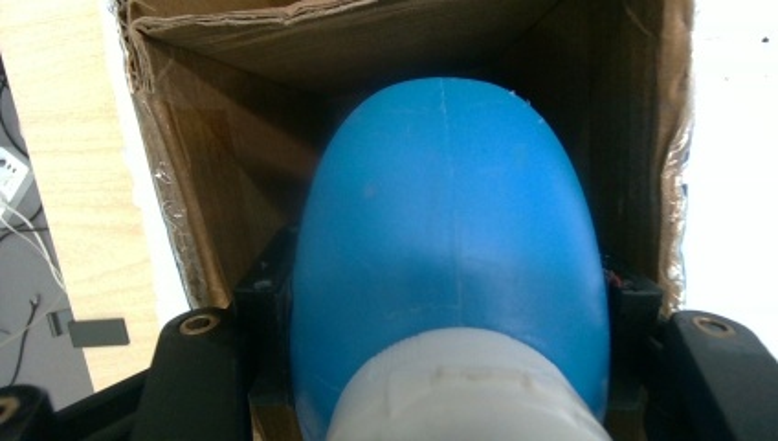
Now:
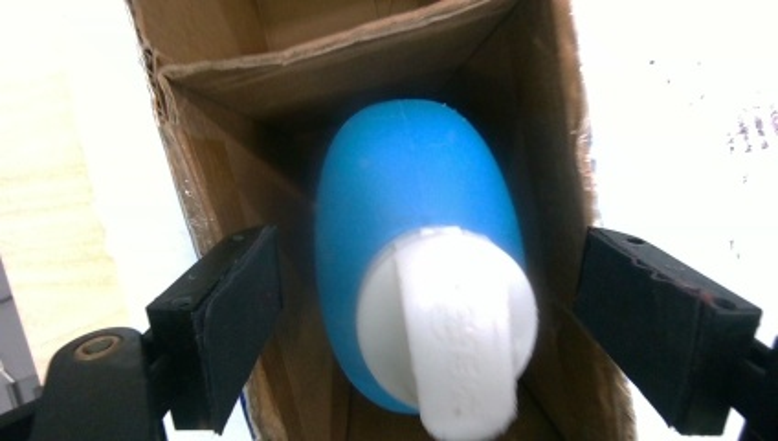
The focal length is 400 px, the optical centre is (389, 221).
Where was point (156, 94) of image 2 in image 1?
[130, 52]
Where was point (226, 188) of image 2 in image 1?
[221, 167]
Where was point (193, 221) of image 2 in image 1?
[171, 210]
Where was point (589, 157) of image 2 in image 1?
[680, 180]
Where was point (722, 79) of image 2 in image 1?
out of view
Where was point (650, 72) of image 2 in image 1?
[760, 50]
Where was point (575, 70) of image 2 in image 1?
[682, 59]
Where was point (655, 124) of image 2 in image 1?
[755, 118]
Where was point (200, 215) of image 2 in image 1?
[179, 205]
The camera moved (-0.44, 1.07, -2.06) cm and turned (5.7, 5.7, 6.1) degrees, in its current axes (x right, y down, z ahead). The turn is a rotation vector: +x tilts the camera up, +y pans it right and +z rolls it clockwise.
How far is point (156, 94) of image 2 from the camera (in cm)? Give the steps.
In image 1: (130, 52)
Lens distortion: small
With the camera's turn undone = (130, 52) rotated by (-5.7, -5.7, -6.1) degrees = (64, 118)
Parallax in x = 64 − 156 = -92 px
Pixels from centre = 64 − 389 = -325 px
Depth = (focal length × move right − pixels from centre × move ahead) / parallax = (400 × (-0.44) − (-325) × (-2.06)) / (-92) = (-176 − 669.5) / (-92) = -845.5 / (-92) = 9.2 cm
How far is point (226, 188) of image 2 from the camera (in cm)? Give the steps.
In image 1: (221, 167)
Lens distortion: small
With the camera's turn undone = (221, 167) rotated by (-5.7, -5.7, -6.1) degrees = (170, 226)
Parallax in x = 170 − 226 = -56 px
Pixels from centre = 170 − 389 = -219 px
Depth = (focal length × move right − pixels from centre × move ahead) / parallax = (400 × (-0.44) − (-219) × (-2.06)) / (-56) = (-176 − 451.14) / (-56) = -627.14 / (-56) = 11.2 cm
